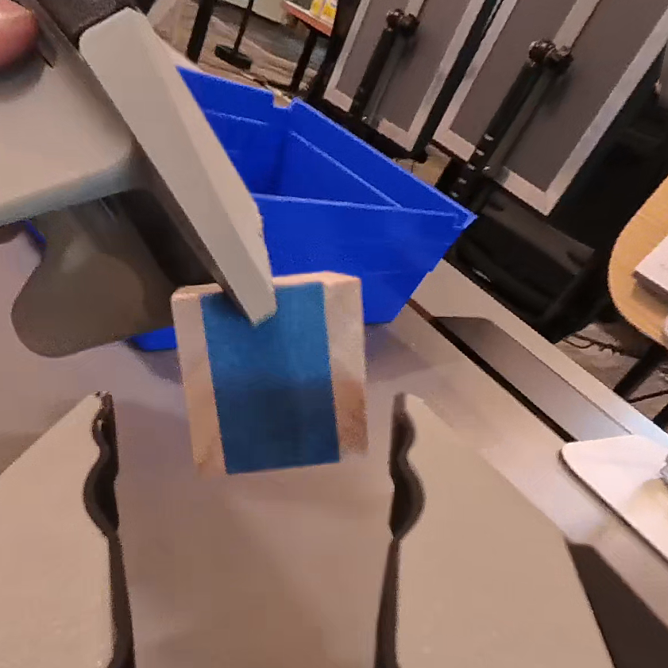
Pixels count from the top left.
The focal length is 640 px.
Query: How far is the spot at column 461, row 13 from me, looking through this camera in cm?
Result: 108.5
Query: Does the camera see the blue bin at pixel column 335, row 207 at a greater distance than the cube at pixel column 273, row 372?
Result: Yes
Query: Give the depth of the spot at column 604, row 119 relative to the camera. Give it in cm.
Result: 89.0
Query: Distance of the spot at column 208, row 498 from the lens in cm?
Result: 28.0
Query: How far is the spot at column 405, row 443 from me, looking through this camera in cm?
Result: 11.9
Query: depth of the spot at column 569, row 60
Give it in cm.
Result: 89.7
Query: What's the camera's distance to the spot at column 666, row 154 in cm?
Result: 197.0
